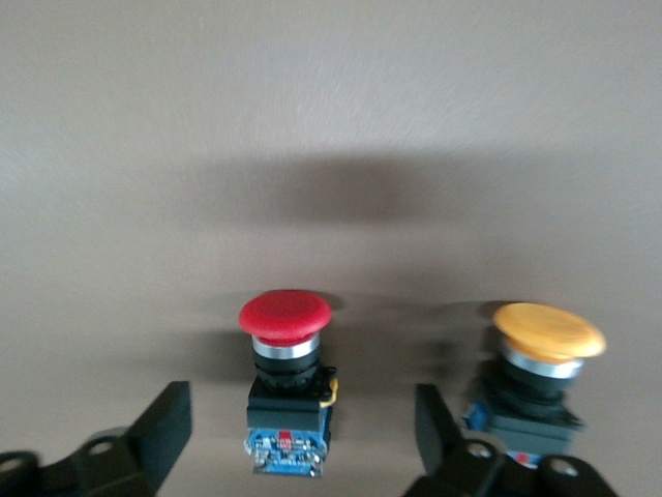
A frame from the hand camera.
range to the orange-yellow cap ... 155 mm
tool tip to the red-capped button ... 33 mm
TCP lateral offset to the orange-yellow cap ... right: 95 mm
